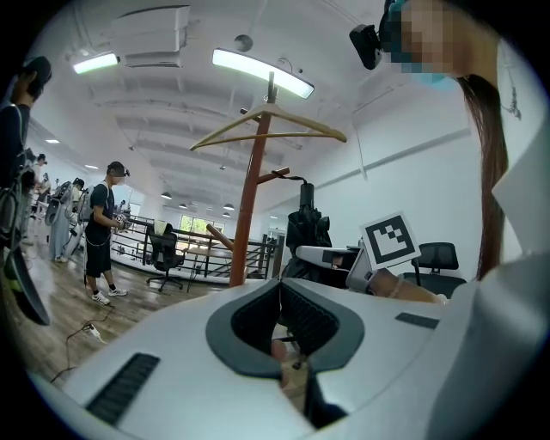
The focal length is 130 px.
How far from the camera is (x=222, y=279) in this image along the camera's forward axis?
264.5cm

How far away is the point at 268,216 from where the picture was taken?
4309 millimetres

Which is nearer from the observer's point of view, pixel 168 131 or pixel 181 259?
pixel 181 259

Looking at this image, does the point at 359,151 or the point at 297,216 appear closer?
the point at 297,216

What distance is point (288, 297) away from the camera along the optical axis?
0.294 feet

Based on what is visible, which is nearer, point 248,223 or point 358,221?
point 248,223

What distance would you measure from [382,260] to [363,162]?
172.2 centimetres

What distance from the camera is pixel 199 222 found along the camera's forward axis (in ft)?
15.420

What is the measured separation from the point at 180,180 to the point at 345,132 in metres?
5.479

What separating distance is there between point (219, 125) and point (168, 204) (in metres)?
3.917

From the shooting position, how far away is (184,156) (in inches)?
135.44

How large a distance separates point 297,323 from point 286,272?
154mm

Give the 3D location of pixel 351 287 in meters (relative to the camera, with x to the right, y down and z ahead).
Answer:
(0.102, 0.097, 0.152)

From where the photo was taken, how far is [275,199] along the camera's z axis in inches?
145.03

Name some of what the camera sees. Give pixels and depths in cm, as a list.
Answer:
- umbrella (308, 228): 25.1 cm

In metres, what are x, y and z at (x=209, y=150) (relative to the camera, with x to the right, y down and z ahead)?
(-2.009, -1.994, 3.365)

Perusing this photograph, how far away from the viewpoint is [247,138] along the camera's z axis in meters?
0.309

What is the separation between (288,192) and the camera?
307.1cm
